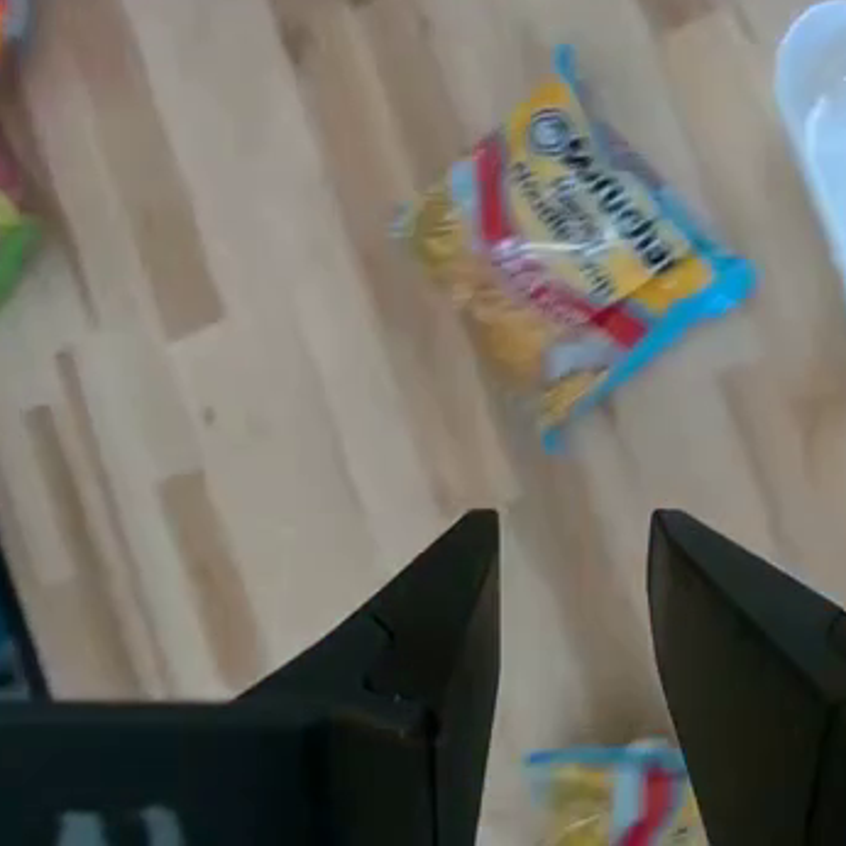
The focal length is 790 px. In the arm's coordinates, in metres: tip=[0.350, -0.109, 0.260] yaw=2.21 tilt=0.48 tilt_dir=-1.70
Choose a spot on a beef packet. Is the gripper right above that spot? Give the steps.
Beef packet: pixel (553, 235)
Where the gripper would land: (727, 432)
Gap right in the image ≈ -0.069 m
Gap up in the image ≈ 0.086 m
Image right, in the arm's axes = (cos(yaw), sin(yaw)) = (cos(2.21), sin(2.21)) = (-0.597, 0.803)
Image up, in the arm's axes = (-sin(yaw), cos(yaw)) = (-0.803, -0.597)
Move = gap right × image right + gap up × image up = -0.069 × (-0.597, 0.803) + 0.086 × (-0.803, -0.597) = (-0.028, -0.107) m
Target = tip + move = (0.350, -0.109) + (-0.028, -0.107) = (0.322, -0.216) m
Length of the move = √((-0.028)² + (-0.107)²) = 0.111 m
Lined up (within 0.02 m)? 0.111 ≥ 0.02, so no
